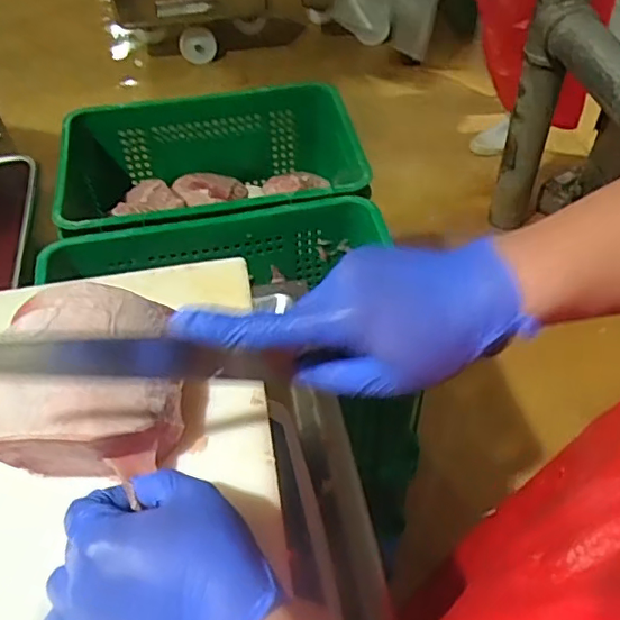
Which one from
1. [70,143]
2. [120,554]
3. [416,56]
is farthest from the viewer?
[416,56]

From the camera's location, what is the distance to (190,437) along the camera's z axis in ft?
1.410

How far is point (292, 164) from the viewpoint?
1365mm

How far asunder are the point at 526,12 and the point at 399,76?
28.95 inches

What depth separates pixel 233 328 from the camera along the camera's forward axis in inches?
13.00

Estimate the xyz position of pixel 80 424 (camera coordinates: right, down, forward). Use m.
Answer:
(-0.134, 0.066, 0.370)

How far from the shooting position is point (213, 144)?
129.5 centimetres

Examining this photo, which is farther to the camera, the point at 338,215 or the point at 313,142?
the point at 313,142

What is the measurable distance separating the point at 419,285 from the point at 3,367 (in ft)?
0.713

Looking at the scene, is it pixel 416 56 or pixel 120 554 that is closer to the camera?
pixel 120 554

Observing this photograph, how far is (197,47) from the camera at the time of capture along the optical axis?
107.18 inches

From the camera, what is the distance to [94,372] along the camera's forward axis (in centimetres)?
33.3

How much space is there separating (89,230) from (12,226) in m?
0.327

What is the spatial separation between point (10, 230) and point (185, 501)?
3.500ft

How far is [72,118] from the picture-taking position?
115.1 centimetres

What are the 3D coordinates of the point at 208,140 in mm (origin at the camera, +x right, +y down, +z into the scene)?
(-206, -343, 1288)

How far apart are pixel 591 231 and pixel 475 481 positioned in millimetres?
1409

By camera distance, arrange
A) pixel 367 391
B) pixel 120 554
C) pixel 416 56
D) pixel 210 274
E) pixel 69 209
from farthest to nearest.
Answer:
1. pixel 416 56
2. pixel 69 209
3. pixel 210 274
4. pixel 367 391
5. pixel 120 554

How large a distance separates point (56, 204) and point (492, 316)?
88.9cm

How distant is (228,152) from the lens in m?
1.319

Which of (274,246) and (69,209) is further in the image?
(69,209)

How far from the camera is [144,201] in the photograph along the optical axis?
1211 mm

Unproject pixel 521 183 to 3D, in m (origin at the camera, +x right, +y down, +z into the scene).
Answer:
(0.699, -0.417, 2.095)
